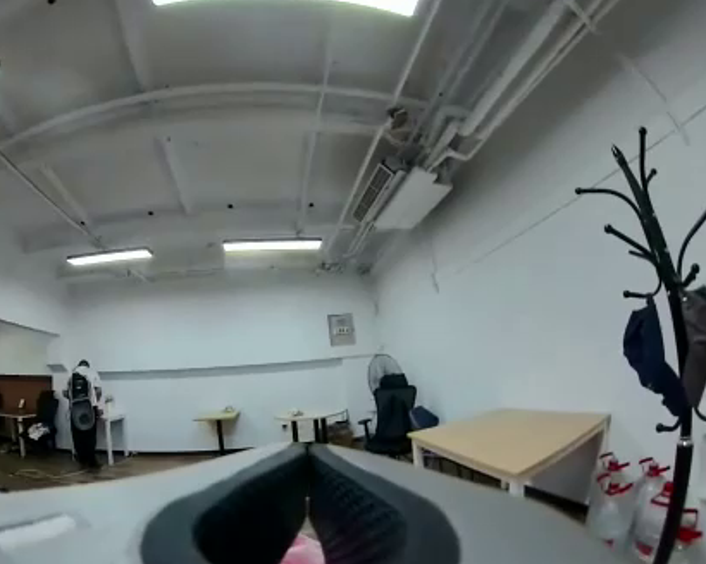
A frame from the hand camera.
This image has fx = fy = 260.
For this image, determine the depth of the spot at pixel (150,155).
Seen from the camera, the spot at pixel (150,155) lies at a depth of 2.182 metres.
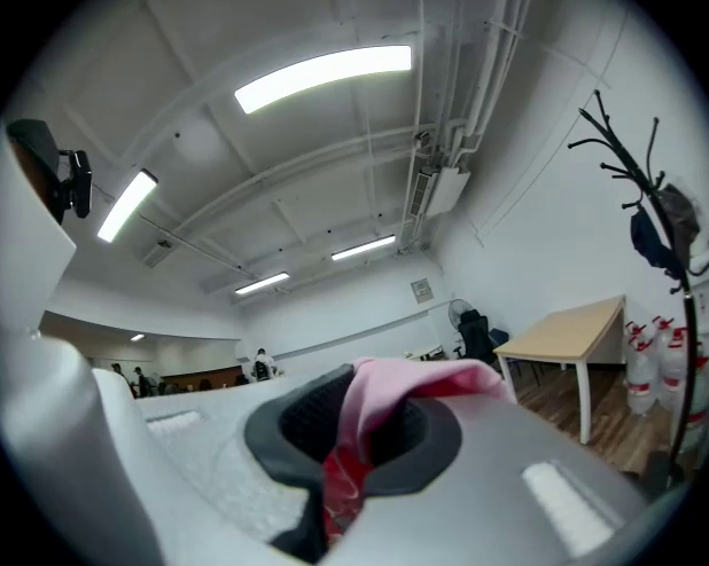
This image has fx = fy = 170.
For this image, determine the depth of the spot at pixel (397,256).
Seen from the camera, the spot at pixel (397,256) lies at a depth of 4.391 metres.
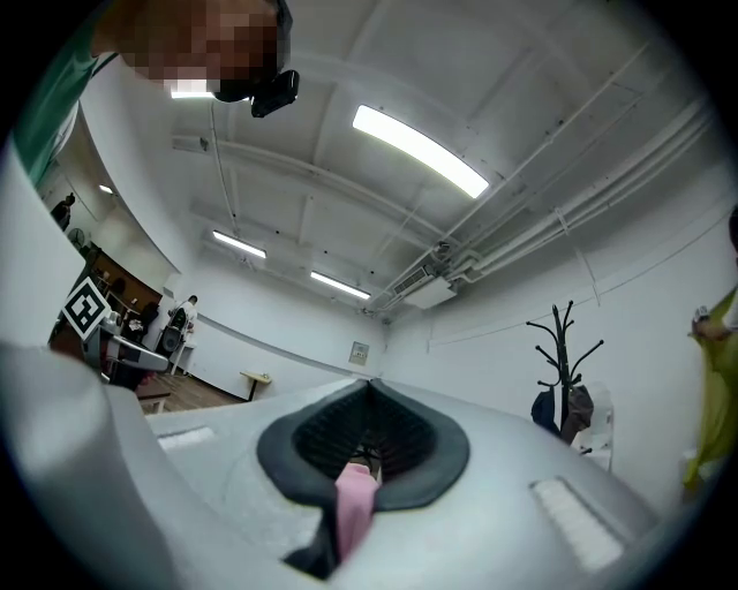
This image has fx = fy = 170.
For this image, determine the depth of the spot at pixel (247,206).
Seen from the camera, the spot at pixel (247,206) lies at a depth of 2.871 metres.
